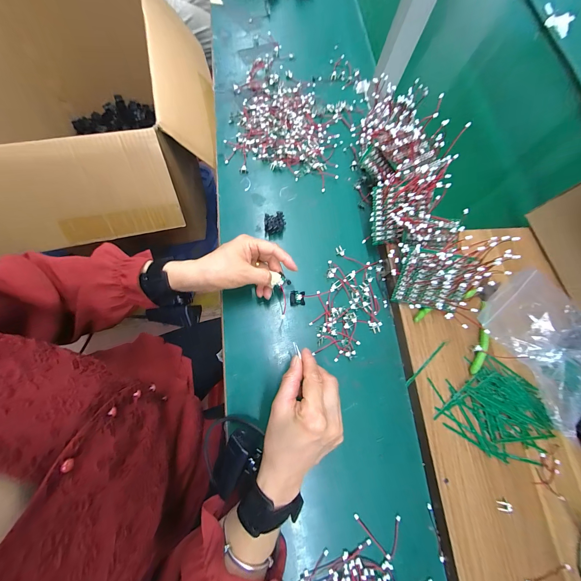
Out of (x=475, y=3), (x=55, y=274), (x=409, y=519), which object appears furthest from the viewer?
(x=475, y=3)

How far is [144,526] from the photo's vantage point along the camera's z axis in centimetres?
22.7

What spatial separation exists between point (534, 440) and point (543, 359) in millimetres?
110

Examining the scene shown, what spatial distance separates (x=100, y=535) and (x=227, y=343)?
8.19 inches

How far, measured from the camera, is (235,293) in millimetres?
384

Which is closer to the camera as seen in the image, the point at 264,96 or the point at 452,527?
the point at 452,527

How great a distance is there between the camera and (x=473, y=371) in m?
0.340

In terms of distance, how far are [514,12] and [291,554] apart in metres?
1.354

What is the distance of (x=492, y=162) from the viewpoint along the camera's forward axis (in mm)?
814

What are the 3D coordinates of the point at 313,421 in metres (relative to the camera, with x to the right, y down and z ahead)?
(0.021, 0.119, 0.229)

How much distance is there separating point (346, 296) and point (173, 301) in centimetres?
24.9

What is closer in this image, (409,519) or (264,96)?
(409,519)

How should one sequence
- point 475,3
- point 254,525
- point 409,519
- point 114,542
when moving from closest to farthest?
point 114,542
point 254,525
point 409,519
point 475,3

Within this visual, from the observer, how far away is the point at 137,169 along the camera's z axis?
474 millimetres

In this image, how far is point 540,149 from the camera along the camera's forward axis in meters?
0.708

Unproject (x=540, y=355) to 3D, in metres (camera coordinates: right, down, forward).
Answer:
(0.311, 0.081, 0.312)

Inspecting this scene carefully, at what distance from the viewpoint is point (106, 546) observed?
0.194 m

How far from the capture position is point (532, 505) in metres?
0.306

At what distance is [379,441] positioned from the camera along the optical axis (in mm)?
339

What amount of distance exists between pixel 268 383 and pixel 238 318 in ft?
0.334

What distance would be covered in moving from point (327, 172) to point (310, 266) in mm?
183

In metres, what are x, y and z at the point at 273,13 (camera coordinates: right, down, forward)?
(-0.039, -0.624, 0.567)
